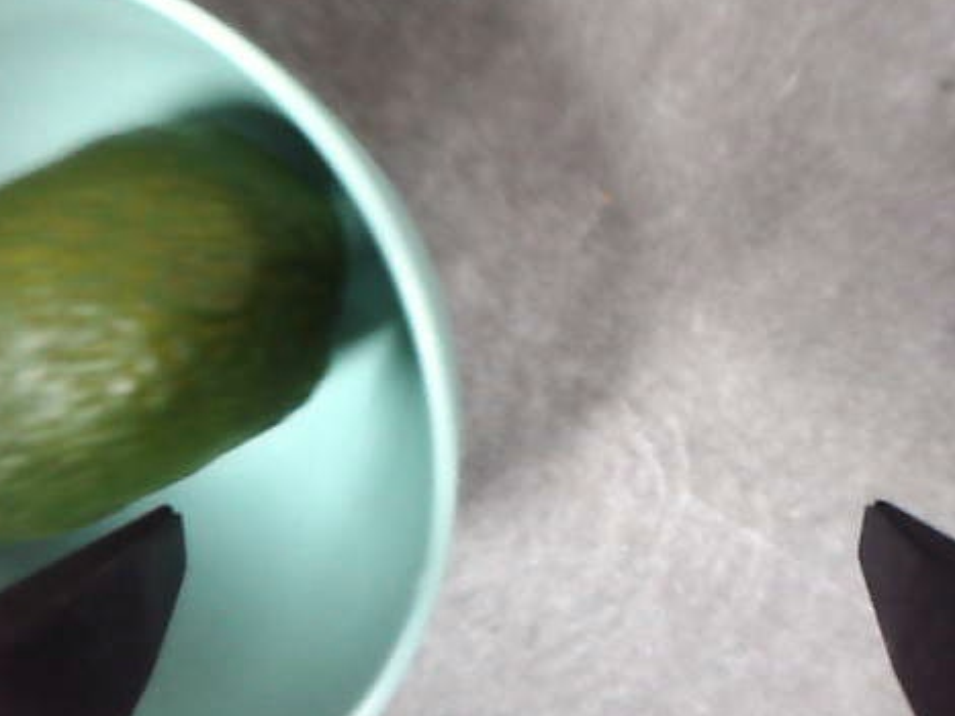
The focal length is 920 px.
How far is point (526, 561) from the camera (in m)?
0.17
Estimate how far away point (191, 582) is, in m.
0.17
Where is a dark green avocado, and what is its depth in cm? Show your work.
Location: (97, 354)
Edges: (22, 176), (175, 482)
Apparent size = √((175 − 22)² + (482 − 176)²) = 342 px
True size ≈ 4.8 cm
Depth = focal length × true size ÷ apparent size = 920 × 4.8 ÷ 342 = 12.9 cm
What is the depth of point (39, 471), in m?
0.13
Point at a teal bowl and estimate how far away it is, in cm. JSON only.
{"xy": [428, 379], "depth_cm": 11.2}
